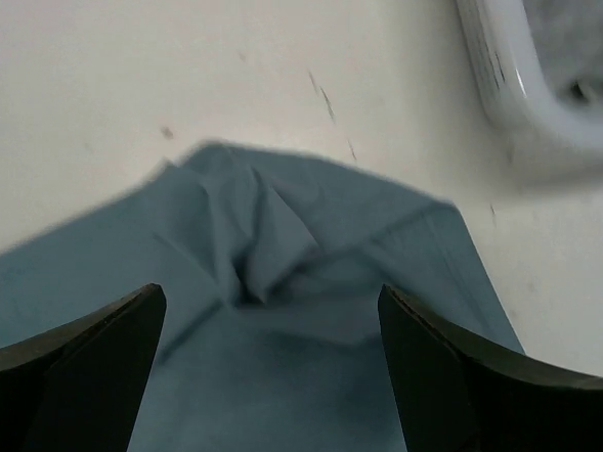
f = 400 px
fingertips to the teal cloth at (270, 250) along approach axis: 83 mm.
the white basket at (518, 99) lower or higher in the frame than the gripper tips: Higher.
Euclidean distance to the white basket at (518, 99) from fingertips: 135 mm.
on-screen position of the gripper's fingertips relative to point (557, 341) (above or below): Above.
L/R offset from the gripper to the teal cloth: 5 mm to the left.
